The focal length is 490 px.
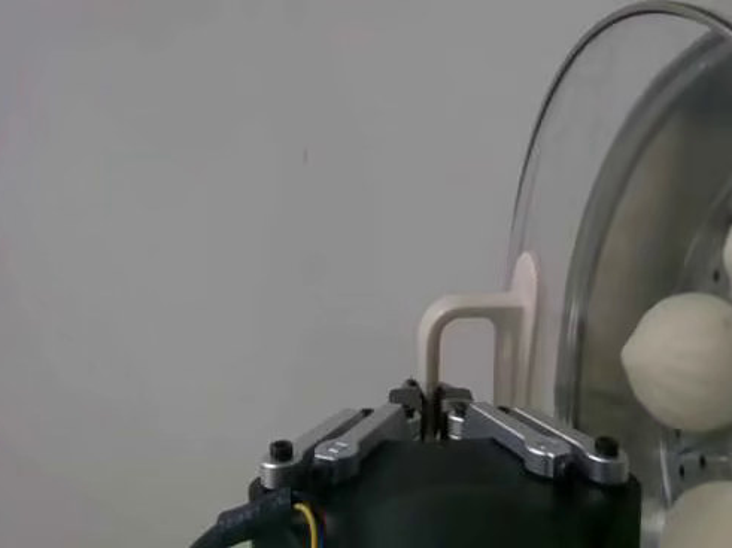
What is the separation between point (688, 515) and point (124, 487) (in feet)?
1.816

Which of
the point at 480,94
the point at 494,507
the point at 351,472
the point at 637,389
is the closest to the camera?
the point at 494,507

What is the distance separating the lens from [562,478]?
0.146 metres

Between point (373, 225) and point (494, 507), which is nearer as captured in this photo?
point (494, 507)

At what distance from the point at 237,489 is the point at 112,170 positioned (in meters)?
0.376

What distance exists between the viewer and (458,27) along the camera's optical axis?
1.670 ft

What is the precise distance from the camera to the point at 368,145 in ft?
1.717

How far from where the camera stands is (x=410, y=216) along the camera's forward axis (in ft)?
1.713

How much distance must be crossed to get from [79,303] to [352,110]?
37.0 cm

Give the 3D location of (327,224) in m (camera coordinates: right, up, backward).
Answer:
(-0.041, 0.053, -0.531)

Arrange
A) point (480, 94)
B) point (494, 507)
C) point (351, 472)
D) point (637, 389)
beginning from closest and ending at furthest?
point (494, 507) < point (351, 472) < point (637, 389) < point (480, 94)

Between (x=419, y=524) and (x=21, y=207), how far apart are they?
2.009ft

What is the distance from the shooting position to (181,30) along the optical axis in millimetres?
540

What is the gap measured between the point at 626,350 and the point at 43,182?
60.3cm

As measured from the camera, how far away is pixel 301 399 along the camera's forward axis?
538 millimetres

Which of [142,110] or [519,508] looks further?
[142,110]

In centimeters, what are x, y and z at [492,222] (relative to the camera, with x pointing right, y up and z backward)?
(13.4, 5.4, -51.4)

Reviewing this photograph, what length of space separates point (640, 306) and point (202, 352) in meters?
0.435

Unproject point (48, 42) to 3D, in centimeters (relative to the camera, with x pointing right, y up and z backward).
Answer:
(-34.4, 25.1, -55.8)

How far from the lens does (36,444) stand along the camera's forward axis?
57.7 centimetres

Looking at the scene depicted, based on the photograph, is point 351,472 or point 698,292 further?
point 698,292

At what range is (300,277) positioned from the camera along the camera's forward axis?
0.536 metres

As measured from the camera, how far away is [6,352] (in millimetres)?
579
